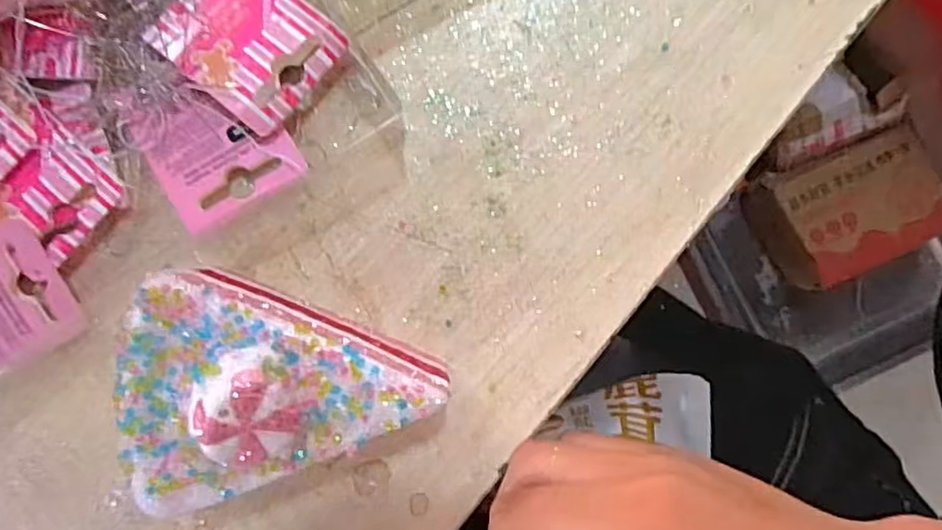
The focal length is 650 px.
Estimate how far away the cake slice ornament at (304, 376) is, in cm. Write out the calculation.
Edge pixels: (115, 391), (450, 391)
Actual span ≈ 9.7 cm
Span in the image = 450 − 115 = 335 px
Depth = focal length × actual span / span in the image = 650 × 9.7 / 335 = 18.8 cm
